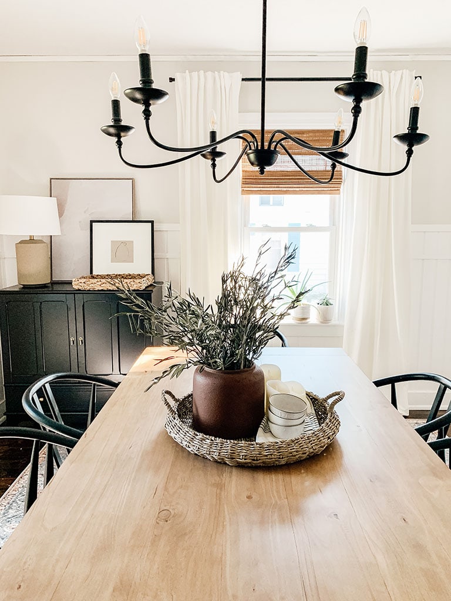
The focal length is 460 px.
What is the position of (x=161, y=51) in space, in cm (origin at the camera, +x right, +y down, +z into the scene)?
(-45, -176, 325)

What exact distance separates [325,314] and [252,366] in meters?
2.40

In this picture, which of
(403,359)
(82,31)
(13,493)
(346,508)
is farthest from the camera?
(403,359)

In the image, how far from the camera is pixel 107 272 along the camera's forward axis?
3.45m

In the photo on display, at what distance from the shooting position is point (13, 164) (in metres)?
3.43

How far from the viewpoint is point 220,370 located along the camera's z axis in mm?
1241

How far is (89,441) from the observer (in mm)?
1326

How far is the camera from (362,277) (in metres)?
3.39

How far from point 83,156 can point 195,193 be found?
0.89 metres

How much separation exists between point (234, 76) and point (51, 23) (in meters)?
1.21

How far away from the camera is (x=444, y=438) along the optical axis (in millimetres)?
1389

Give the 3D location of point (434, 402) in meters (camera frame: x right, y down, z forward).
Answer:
(0.83, 0.41, 1.83)

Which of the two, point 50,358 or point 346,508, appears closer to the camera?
point 346,508

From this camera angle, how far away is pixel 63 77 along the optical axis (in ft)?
11.0

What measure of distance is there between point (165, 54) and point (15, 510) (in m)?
3.04

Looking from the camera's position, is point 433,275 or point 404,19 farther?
point 433,275

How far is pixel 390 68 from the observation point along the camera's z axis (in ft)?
10.8

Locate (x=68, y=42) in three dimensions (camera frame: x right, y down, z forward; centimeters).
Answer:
(-105, -172, 307)

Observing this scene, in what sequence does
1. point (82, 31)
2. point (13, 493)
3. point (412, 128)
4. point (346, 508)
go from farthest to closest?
point (82, 31)
point (13, 493)
point (412, 128)
point (346, 508)

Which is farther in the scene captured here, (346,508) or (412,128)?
(412,128)

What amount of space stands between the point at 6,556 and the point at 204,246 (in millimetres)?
2661

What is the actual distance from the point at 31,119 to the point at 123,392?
2.60 metres

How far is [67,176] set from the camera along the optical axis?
3426 mm
